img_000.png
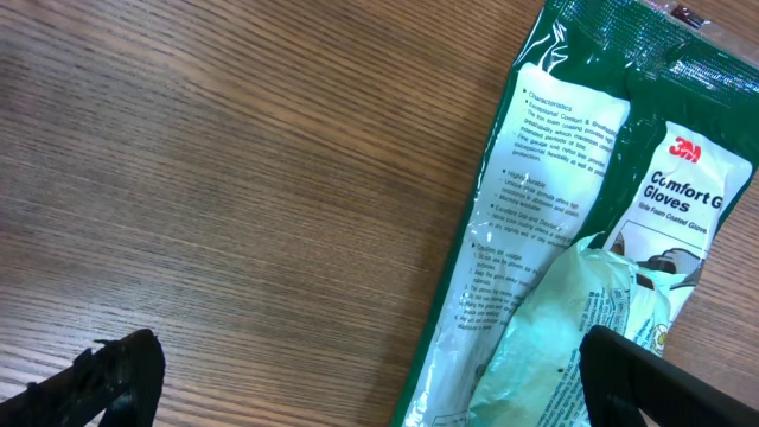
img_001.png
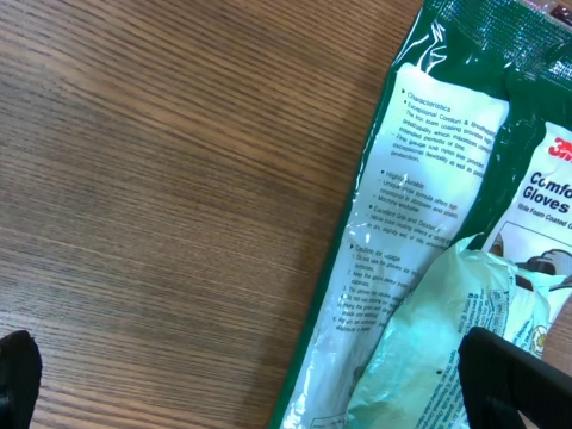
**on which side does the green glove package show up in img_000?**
right

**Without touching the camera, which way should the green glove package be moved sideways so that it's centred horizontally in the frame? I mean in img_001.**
left

